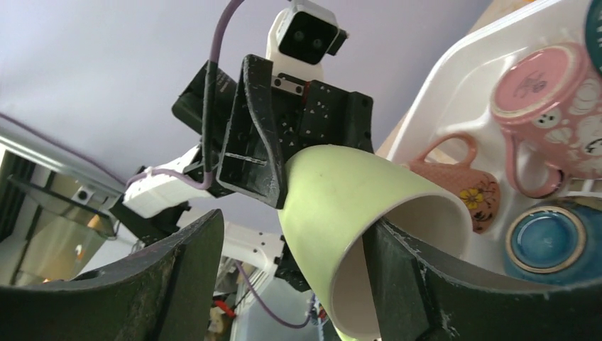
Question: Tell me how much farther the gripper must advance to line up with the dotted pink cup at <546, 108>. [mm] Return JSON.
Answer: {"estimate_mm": 127}

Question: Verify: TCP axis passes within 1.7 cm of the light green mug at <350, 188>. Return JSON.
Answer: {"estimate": false}

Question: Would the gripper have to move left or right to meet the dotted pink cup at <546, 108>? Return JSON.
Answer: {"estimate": "right"}

